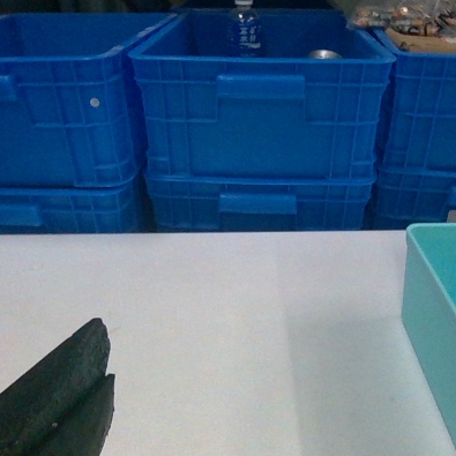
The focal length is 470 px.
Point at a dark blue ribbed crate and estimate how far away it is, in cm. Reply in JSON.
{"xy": [283, 114], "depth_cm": 57.4}
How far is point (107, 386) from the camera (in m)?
0.100
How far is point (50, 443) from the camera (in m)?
0.080
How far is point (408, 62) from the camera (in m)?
0.579
